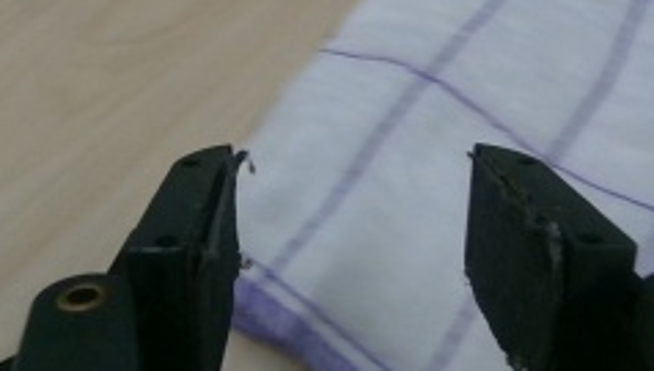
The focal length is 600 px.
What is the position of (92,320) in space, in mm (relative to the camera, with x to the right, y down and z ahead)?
(-25, 14, 64)

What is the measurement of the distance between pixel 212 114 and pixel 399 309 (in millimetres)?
86

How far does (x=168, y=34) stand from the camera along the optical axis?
0.212m

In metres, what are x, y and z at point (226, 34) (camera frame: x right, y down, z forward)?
(-0.037, -0.055, 0.213)

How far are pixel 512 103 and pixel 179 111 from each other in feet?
0.361

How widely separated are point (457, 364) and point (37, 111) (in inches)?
5.88

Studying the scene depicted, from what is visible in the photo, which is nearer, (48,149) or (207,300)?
(207,300)

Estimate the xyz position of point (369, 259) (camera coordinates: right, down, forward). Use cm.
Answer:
(1.2, 2.0, 16.7)

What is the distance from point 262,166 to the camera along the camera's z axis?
18.1cm

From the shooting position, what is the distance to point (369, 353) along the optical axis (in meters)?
0.153

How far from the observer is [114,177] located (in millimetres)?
178

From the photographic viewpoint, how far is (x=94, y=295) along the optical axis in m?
0.069

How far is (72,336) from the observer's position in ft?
0.202

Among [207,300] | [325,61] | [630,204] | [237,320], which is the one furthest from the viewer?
[325,61]

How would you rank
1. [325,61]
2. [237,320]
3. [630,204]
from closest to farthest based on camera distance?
[237,320], [630,204], [325,61]

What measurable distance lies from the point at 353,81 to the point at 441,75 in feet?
0.101

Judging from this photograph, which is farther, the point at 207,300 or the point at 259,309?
the point at 259,309

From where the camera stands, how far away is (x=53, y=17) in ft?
0.704

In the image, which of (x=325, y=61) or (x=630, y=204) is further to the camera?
(x=325, y=61)

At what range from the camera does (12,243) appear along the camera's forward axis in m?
0.164

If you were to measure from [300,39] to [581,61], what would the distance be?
0.328ft

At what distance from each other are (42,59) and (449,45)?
14.4cm

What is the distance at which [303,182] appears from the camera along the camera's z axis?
17.9cm
